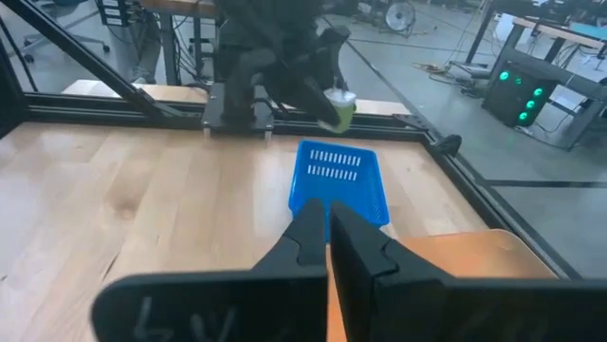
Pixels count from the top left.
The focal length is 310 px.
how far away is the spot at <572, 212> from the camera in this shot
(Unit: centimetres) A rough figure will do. 205 centimetres
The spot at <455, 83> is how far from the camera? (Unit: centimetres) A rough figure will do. 381 centimetres
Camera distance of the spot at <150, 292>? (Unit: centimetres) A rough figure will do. 3 centimetres
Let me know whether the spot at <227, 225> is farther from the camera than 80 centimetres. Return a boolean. false
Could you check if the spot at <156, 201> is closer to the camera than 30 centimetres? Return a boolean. false
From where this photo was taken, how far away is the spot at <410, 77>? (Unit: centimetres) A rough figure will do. 387 centimetres
